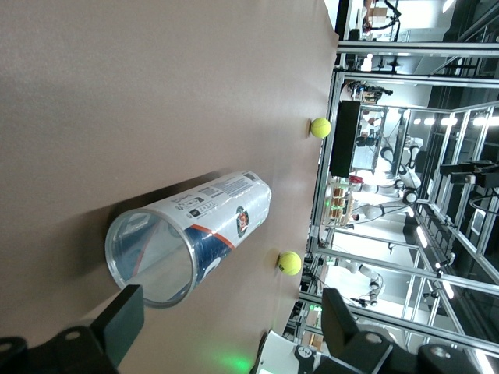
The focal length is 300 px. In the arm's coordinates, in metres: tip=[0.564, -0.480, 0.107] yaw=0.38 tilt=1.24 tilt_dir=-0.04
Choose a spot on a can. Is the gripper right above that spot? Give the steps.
Can: at (195, 233)
Where the gripper would land: (77, 258)
Gap right in the image: about 0.047 m
Gap up in the image: about 0.003 m
Image right, in the arm's axes = (cos(yaw), sin(yaw)) = (cos(0.38), sin(0.38)) = (0.929, 0.371)
Image up, in the arm's axes = (-sin(yaw), cos(yaw)) = (-0.371, 0.929)
Move = gap right * image right + gap up * image up = 0.047 * (0.929, 0.371) + 0.003 * (-0.371, 0.929) = (0.043, 0.020) m
Goal = tip + move = (0.564, -0.480) + (0.043, 0.020) = (0.607, -0.460) m
Distance to move = sqrt(0.043^2 + 0.020^2) = 0.047 m
Lined up (within 0.02 m)? 0.047 >= 0.02, so no
